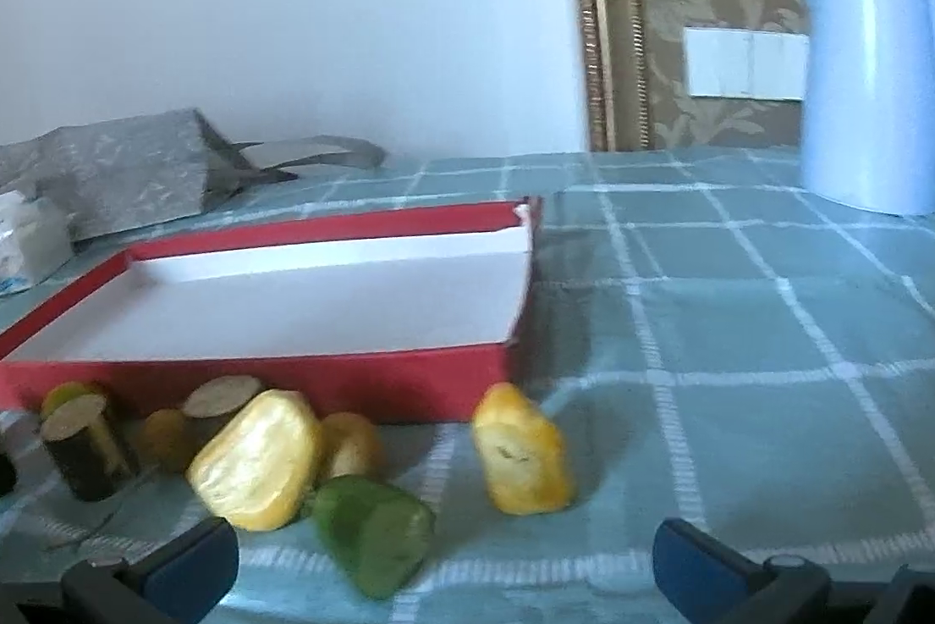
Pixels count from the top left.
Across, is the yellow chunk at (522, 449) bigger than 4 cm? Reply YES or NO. NO
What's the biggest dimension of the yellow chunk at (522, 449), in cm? 4.3
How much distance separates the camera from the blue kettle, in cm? 41.4
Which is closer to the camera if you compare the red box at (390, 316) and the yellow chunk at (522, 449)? yellow chunk
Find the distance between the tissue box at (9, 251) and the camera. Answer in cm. 50.3
